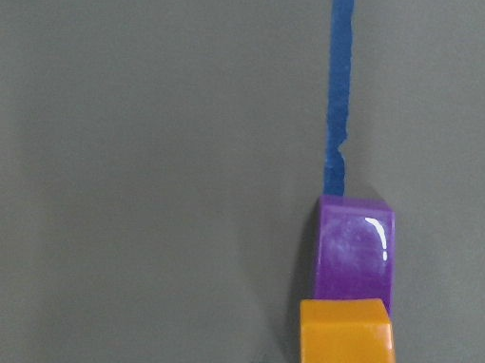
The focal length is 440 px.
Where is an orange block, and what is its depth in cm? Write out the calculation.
Pixel: (345, 334)
Endpoints: (300, 338), (392, 338)
Apparent span = 392 - 300 = 92 px
Physical span ≈ 3.1 cm
Distance from the camera = focal length * physical span / apparent span = 440 * 3.1 / 92 = 14.8 cm
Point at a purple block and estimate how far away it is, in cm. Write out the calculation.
Pixel: (356, 252)
Endpoints: (317, 251), (393, 256)
Apparent span = sqrt((393 - 317)^2 + (256 - 251)^2) = 76 px
Physical span ≈ 3.0 cm
Distance from the camera = focal length * physical span / apparent span = 440 * 3.0 / 76 = 17.4 cm
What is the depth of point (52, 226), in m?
0.202
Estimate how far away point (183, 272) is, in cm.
20.4
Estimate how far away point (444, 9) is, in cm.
19.3
